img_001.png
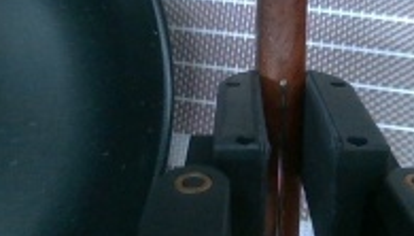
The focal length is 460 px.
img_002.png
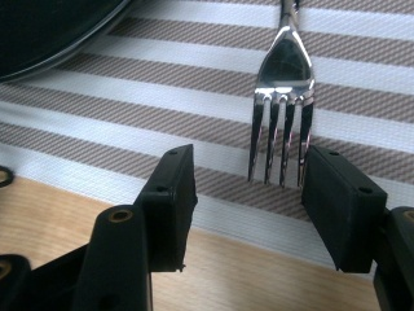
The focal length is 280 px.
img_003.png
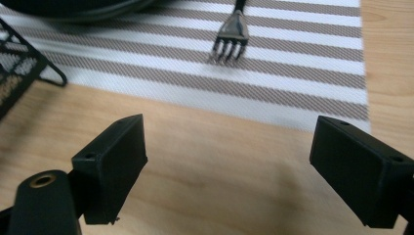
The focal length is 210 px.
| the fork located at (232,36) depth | 14.8 cm |
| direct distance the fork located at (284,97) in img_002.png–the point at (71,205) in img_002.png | 11.1 cm |
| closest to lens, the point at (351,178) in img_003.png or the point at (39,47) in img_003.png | the point at (351,178) in img_003.png |
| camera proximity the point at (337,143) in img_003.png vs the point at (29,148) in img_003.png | the point at (337,143) in img_003.png |
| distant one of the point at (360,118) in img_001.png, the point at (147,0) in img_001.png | the point at (147,0) in img_001.png |
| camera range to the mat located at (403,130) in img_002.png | 10.3 cm |
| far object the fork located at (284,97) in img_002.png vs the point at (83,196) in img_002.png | the point at (83,196) in img_002.png |
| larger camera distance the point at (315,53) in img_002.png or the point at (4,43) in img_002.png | the point at (4,43) in img_002.png |
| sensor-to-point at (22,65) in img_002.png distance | 12.7 cm |
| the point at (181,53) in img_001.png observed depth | 16.4 cm |
